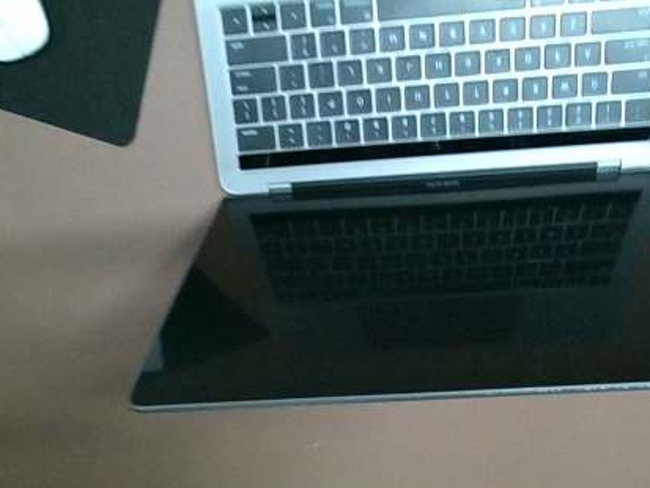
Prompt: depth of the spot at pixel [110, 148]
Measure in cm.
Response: 43.5

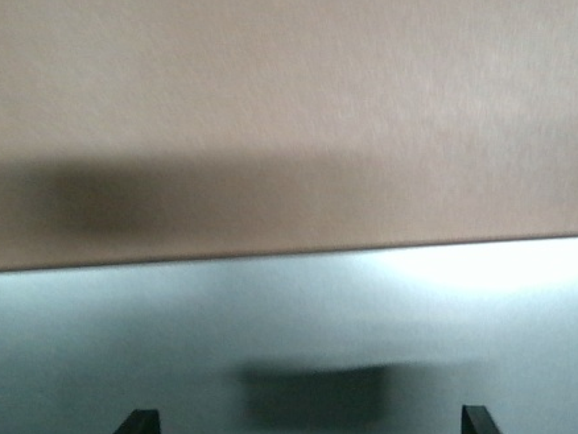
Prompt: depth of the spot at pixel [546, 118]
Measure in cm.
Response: 17.7

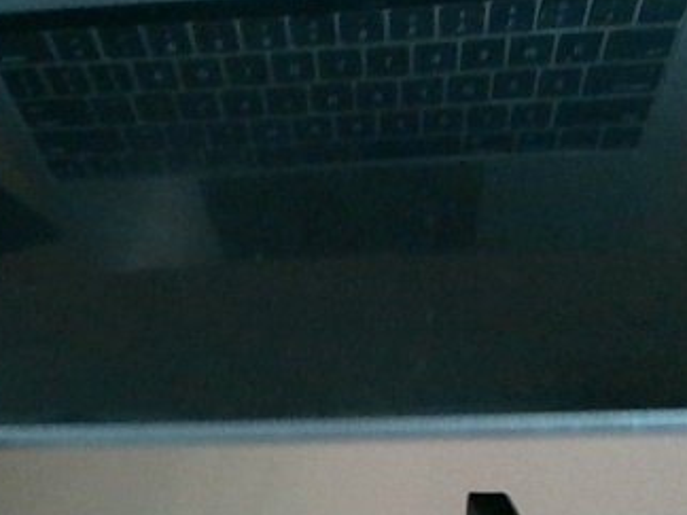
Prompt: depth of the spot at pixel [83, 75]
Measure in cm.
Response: 22.5

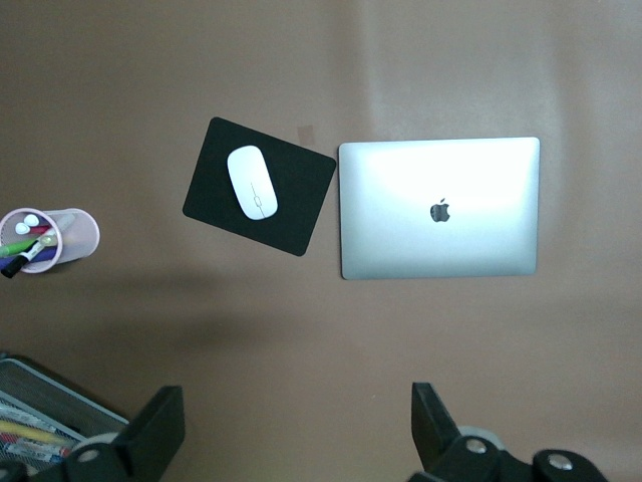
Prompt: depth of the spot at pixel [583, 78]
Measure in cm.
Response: 57.6

